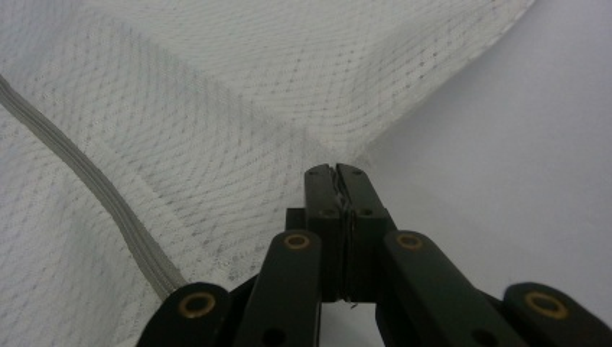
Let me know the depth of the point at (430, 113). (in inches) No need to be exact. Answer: It's about 6 inches away.
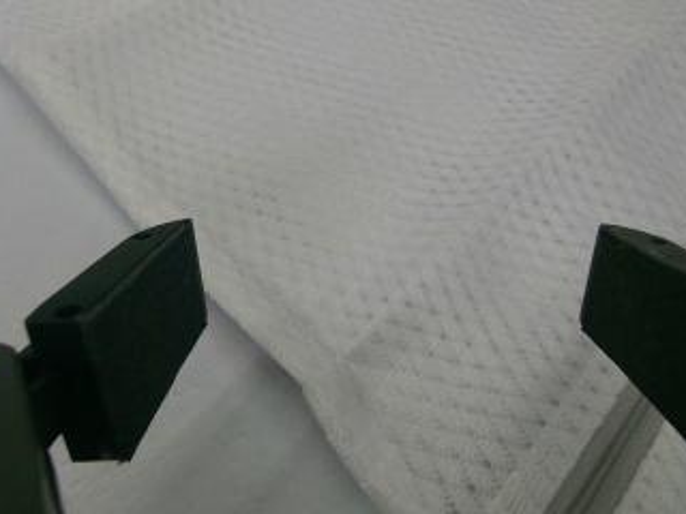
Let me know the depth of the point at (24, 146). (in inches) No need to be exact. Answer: It's about 7 inches away.
